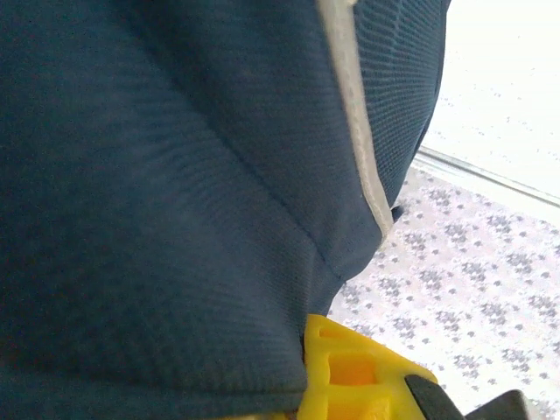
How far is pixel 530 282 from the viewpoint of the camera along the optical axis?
2.169 ft

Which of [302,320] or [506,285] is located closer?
[302,320]

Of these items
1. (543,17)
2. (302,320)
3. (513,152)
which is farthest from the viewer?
(513,152)

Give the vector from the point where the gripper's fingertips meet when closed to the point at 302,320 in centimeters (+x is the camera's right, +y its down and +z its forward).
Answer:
(0.4, -0.3, 0.7)

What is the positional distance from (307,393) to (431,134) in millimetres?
758

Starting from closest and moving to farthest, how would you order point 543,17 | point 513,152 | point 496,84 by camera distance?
1. point 543,17
2. point 496,84
3. point 513,152

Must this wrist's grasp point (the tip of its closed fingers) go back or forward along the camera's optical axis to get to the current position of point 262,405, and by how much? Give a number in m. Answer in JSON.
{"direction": "back", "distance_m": 0.039}

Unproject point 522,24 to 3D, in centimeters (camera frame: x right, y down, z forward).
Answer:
(28.4, -22.2, 40.4)

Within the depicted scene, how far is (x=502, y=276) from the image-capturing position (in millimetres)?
678

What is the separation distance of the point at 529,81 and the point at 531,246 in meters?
0.36

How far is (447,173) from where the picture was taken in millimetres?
769

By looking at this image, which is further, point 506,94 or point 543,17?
point 506,94

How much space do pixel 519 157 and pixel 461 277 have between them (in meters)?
0.26

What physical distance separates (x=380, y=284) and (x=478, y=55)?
0.46 m

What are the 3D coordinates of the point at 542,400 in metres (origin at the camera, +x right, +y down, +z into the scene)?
(0.457, 0.335, 0.601)

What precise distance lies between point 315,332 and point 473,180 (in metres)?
0.78

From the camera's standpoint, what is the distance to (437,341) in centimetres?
67.1

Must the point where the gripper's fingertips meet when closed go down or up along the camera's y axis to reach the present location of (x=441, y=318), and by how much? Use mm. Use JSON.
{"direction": "down", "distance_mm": 180}

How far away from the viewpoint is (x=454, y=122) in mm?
643

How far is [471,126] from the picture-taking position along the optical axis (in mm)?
624

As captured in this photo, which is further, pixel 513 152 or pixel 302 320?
pixel 513 152

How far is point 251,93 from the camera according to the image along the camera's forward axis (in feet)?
0.24

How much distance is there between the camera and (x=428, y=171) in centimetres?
79.1

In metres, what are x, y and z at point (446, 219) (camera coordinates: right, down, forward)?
(0.354, 0.019, 0.744)

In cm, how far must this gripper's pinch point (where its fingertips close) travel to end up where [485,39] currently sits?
51.3

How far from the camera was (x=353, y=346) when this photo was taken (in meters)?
0.07

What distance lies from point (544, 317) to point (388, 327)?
0.29 m
